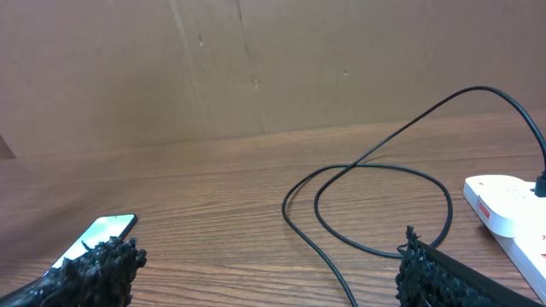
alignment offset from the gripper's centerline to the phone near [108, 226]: Left: 26 centimetres, then down: 21 centimetres.
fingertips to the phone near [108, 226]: 43 centimetres.
